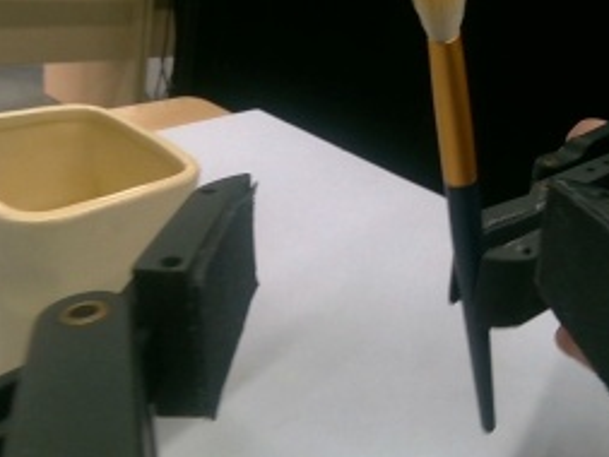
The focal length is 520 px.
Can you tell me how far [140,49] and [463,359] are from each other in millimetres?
1747

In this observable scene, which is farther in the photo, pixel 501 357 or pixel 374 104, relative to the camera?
pixel 374 104

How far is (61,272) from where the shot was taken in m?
0.181

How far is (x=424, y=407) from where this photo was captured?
11.08 inches

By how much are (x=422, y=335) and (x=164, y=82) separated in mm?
1767

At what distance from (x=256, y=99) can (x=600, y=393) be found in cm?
121.4

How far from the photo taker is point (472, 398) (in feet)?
0.960

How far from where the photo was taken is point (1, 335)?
19.2 centimetres

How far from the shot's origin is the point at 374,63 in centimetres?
116.5

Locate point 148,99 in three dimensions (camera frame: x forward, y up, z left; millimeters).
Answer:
(1886, 459, 550)

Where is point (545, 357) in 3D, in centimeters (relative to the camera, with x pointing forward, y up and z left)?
(33.4, -8.5, -15.8)

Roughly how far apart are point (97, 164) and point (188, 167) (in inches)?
2.54

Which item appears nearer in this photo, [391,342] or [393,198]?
[391,342]

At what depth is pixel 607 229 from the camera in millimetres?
75

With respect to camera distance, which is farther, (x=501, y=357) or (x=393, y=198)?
(x=393, y=198)

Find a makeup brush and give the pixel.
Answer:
(460, 174)

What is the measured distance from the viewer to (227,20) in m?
1.379

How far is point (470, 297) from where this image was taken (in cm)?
13.9
